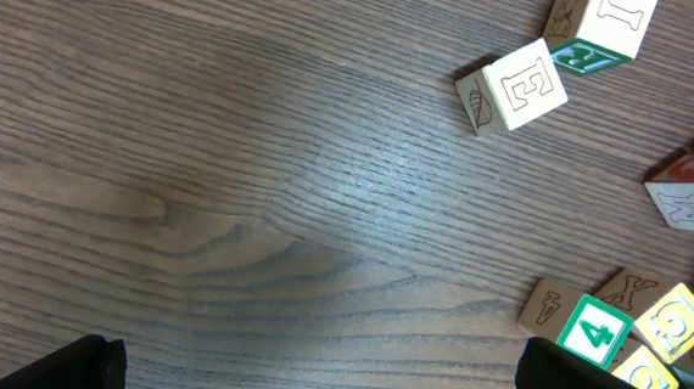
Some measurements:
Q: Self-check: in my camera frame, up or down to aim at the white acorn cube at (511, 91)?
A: Up
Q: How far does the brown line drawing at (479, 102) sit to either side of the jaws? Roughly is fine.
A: Right by 8 cm
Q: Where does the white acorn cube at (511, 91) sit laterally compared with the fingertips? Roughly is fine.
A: Right by 9 cm
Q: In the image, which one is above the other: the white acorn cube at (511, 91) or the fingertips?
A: The white acorn cube at (511, 91)
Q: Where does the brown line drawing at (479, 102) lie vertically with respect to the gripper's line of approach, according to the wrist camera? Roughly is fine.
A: Up by 4 cm
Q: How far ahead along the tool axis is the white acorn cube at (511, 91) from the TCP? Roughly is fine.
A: 11 cm
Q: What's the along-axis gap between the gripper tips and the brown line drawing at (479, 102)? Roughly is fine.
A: 12 cm
